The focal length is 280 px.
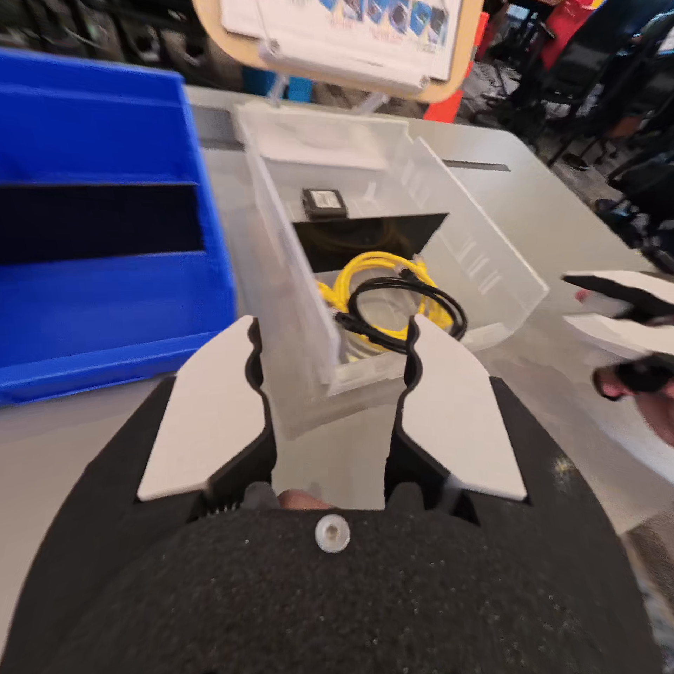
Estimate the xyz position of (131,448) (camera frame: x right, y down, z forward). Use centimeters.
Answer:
(-4.9, 2.6, 6.7)

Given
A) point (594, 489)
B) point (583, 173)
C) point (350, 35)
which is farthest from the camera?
point (583, 173)

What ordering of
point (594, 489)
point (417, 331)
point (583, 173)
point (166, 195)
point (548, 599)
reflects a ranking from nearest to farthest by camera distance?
point (548, 599), point (417, 331), point (166, 195), point (594, 489), point (583, 173)

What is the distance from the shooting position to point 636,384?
241 mm

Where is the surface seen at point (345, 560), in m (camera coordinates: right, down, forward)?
(0.001, 0.036, 0.046)

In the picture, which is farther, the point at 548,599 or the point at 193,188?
the point at 193,188

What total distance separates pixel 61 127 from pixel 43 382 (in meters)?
0.271

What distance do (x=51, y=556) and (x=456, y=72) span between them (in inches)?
22.23

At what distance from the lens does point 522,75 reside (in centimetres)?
212.3

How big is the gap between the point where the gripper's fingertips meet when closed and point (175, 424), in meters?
0.087

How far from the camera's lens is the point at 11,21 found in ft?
5.305

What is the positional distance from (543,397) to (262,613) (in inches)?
14.66

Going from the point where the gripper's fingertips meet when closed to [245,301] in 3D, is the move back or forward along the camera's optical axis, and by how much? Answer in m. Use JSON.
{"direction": "forward", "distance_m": 0.152}

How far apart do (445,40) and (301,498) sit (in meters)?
0.549

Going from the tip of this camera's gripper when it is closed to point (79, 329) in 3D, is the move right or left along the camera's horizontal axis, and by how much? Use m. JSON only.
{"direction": "left", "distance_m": 0.220}

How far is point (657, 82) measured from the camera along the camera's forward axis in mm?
2254

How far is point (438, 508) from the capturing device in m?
0.067

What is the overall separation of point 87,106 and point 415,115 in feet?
8.990

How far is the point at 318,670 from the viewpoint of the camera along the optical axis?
3.6cm

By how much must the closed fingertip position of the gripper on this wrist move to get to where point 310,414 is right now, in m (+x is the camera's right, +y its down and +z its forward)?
(-0.022, 0.079, 0.110)

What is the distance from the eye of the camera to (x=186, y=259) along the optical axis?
0.990ft

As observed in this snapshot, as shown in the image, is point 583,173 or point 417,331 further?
point 583,173

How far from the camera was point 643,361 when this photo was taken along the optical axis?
22.2 cm

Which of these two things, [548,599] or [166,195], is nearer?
[548,599]

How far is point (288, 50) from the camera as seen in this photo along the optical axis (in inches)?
12.10

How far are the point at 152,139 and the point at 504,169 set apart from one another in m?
0.645

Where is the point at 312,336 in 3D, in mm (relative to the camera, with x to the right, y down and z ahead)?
(-22, 0, 252)
